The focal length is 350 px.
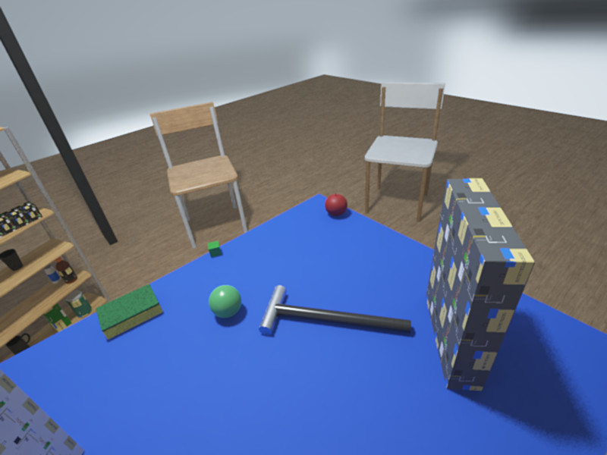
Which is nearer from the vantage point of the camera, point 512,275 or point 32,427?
point 512,275

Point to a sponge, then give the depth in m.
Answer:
(127, 311), 0.721 m

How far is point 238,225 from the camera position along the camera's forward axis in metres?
2.642

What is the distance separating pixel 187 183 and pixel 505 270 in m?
2.134

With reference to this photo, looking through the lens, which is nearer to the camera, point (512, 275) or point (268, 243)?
point (512, 275)

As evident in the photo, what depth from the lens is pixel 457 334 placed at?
19.91 inches

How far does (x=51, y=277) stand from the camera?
1.908 meters

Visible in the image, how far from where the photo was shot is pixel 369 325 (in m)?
0.662

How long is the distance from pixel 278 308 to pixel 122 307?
13.09 inches

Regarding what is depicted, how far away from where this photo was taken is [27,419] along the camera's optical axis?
0.443 m

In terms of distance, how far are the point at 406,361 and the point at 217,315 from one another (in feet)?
1.213

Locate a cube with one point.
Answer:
(214, 249)

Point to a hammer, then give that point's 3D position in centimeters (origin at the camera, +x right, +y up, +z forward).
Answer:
[325,316], at (4.4, -17.5, 68.0)

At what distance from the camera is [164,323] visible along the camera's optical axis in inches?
28.63

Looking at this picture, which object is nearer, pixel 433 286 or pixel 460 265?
pixel 460 265

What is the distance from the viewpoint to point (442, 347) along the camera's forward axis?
590 millimetres

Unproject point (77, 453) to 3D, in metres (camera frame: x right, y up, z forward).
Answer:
(-0.340, -0.340, 0.523)

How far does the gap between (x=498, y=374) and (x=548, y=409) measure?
0.076 meters

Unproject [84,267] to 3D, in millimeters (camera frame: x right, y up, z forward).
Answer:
(-1504, -274, 2383)

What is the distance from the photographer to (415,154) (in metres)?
2.345

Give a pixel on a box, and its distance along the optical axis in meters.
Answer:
(473, 282), 0.440 meters
